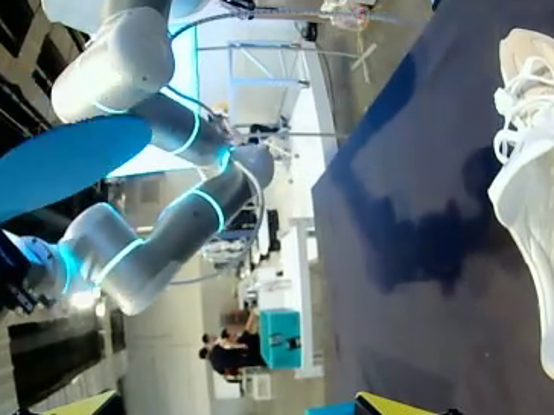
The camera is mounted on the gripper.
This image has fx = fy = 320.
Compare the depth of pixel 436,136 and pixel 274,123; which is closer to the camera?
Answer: pixel 436,136
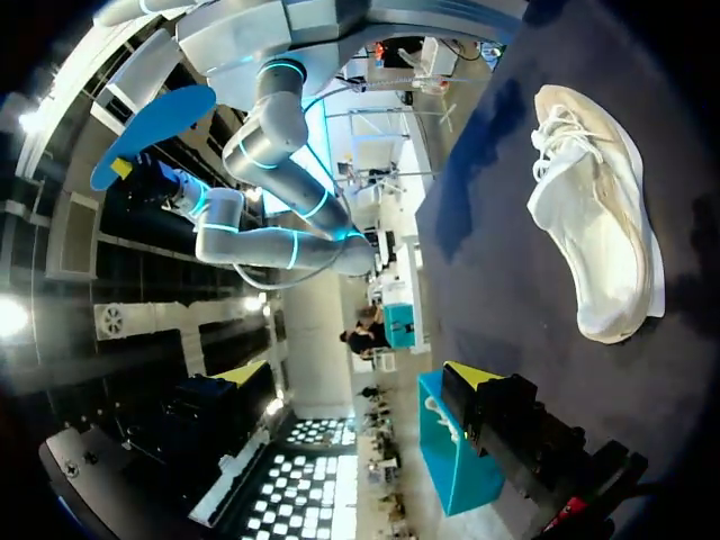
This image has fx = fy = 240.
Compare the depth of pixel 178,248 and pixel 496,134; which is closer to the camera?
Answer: pixel 496,134
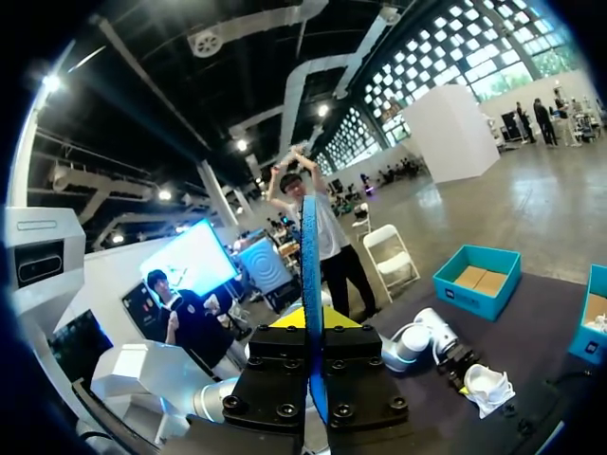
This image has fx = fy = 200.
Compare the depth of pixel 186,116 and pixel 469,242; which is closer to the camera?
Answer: pixel 469,242
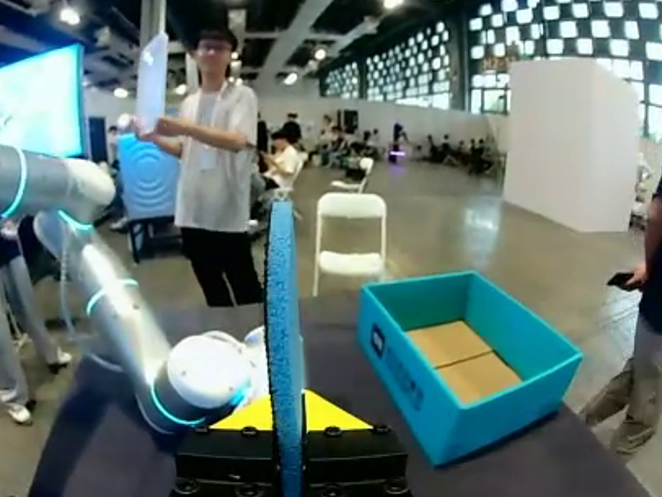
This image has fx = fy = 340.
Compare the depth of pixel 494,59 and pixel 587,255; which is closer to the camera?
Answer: pixel 587,255
